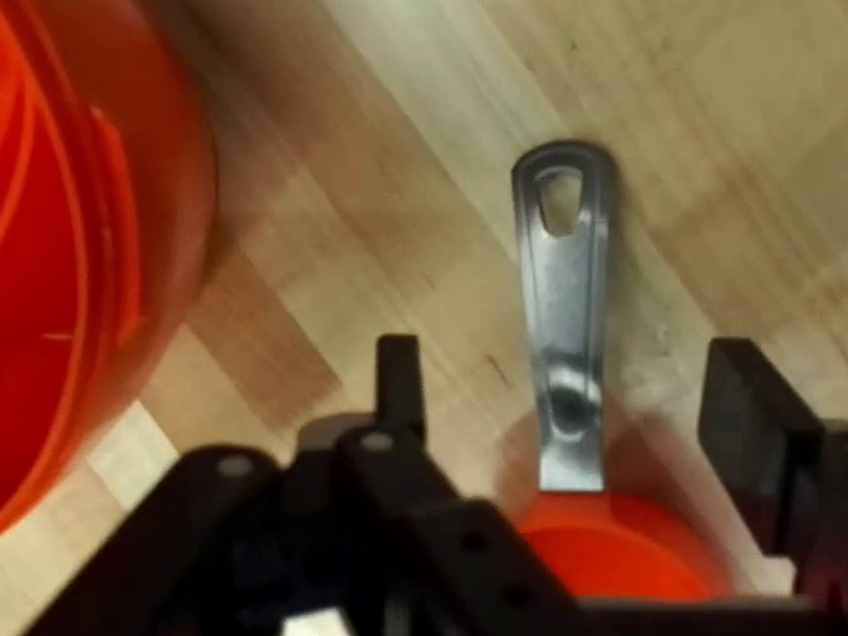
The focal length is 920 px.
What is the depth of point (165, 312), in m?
0.17
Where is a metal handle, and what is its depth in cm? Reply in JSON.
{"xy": [564, 259], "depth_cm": 18.7}
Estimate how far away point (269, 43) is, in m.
0.21
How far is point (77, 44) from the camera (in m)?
0.14
